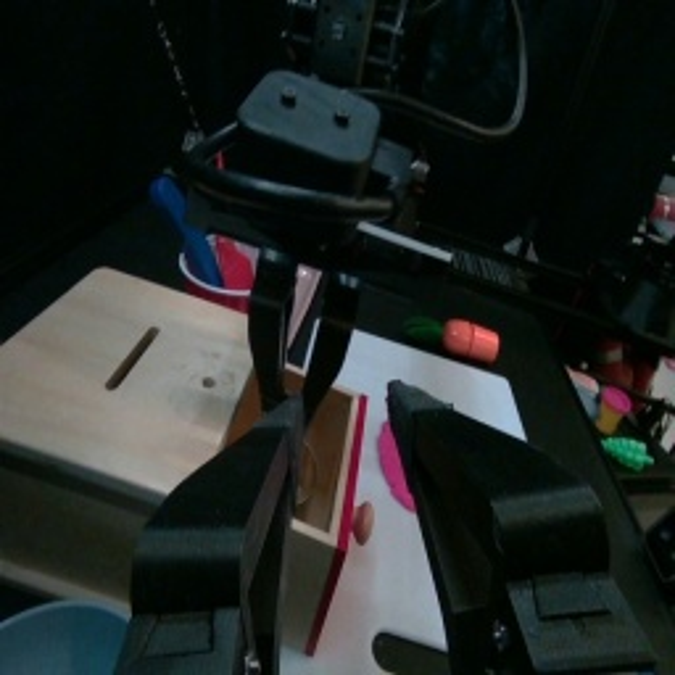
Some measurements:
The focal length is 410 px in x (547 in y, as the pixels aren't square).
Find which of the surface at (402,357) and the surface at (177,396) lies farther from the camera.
the surface at (402,357)
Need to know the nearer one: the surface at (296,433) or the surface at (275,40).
the surface at (296,433)
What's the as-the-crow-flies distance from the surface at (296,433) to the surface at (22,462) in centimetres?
about 17.7 centimetres
